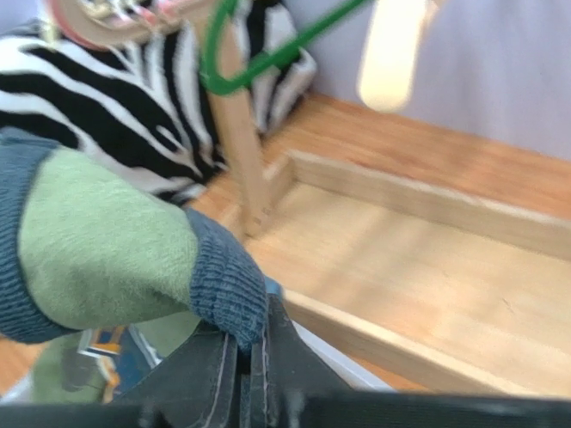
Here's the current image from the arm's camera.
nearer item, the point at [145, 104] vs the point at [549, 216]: point at [549, 216]
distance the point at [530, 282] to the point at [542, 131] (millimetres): 248
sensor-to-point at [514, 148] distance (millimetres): 819
